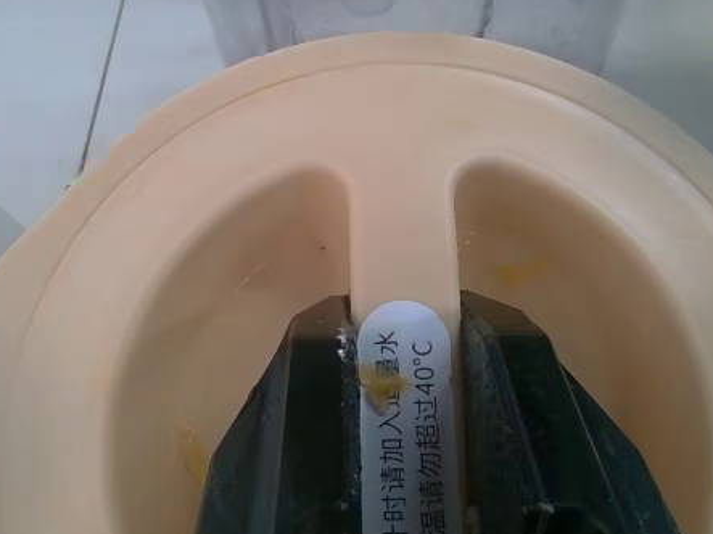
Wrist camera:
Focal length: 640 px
**Tell me the distance from the viewpoint to the surface at x=512, y=221. Round it.**
11cm.

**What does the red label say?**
The label is white, not red.

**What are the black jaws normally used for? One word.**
Gripping

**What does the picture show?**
A black gripper holds the central bar of a round, peach-colored plastic object with a stained white label with Chinese text, on a pale tiled surface.

